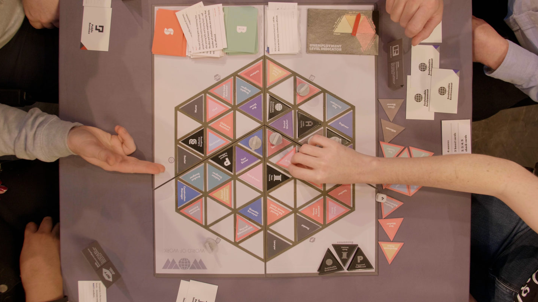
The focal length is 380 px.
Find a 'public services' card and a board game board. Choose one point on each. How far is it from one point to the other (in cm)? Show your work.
'public services' card: at (96, 28), depth ≈ 70.6 cm
Board game board: at (251, 160), depth ≈ 71.2 cm
Gap across the image ≈ 37.8 cm
Depth gap = 71.2 - 70.6 = 0.6 cm
Distance = √(gap across the image² + depth gap²) = √(37.8² + 0.6²) = 37.8 cm
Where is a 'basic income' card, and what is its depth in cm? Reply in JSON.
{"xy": [168, 34], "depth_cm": 70.8}
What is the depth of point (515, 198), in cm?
62.1
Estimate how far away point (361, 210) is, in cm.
71.9
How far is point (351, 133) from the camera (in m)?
0.715
